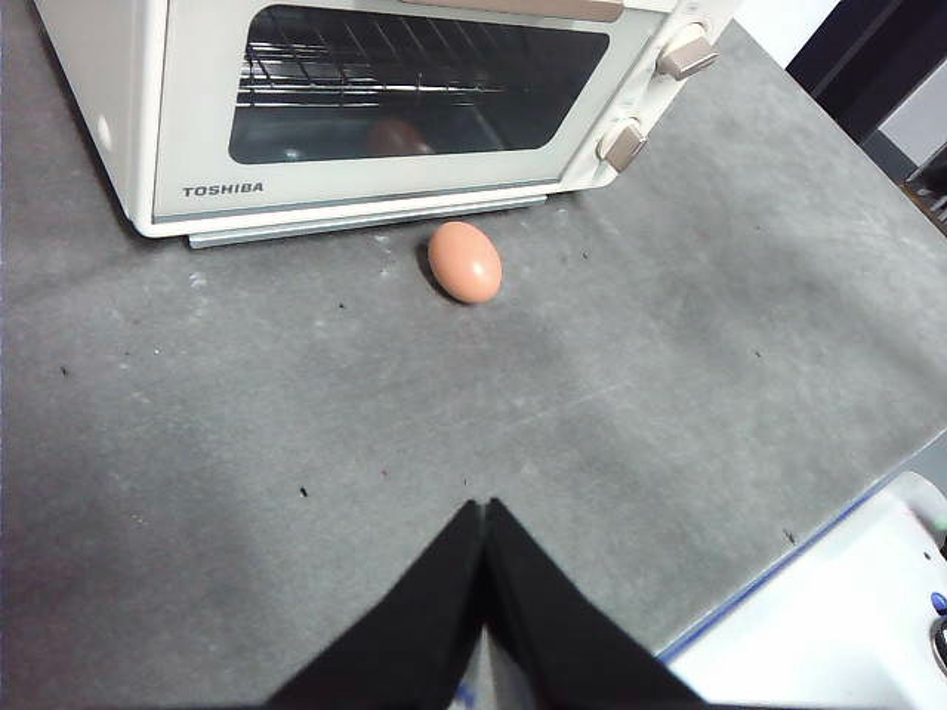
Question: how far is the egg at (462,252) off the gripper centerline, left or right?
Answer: Left: 1.5 centimetres

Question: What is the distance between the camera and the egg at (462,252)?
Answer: 42.8 centimetres

